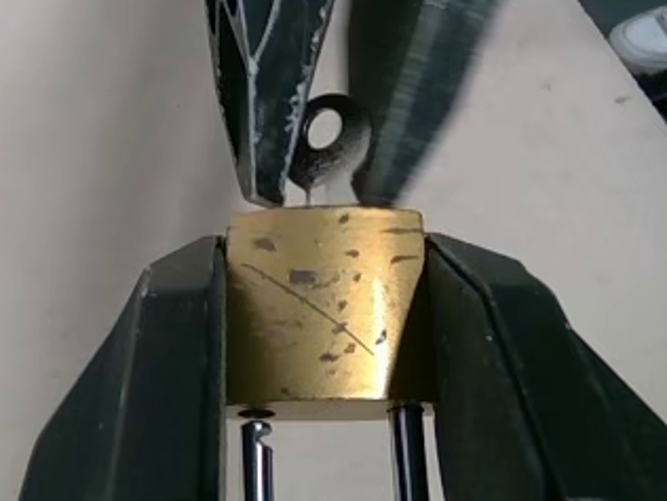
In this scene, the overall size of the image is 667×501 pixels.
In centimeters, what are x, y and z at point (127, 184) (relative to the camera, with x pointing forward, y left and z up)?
(23.1, 5.8, 1.8)

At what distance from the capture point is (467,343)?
0.279 feet

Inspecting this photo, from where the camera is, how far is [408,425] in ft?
0.321

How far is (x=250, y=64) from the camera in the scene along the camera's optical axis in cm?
9.2

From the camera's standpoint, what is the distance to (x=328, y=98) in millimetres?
104

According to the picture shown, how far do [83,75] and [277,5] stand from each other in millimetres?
174

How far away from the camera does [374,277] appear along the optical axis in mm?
95

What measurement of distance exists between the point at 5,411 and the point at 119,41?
0.122m

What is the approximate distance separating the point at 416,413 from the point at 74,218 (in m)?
0.151

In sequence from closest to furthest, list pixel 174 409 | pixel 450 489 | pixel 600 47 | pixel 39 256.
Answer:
pixel 174 409 → pixel 450 489 → pixel 39 256 → pixel 600 47

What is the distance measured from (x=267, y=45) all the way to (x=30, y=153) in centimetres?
16.0

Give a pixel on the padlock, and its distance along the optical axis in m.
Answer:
(324,303), 0.094 m

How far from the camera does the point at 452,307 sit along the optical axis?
0.295 ft

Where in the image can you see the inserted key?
(328, 144)

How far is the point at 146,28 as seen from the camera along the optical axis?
261 mm

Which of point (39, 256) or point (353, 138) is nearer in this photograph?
point (353, 138)

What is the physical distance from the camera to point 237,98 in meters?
0.096

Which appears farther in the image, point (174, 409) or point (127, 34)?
point (127, 34)

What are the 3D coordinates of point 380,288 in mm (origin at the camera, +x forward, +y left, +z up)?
(95, -5, -4)
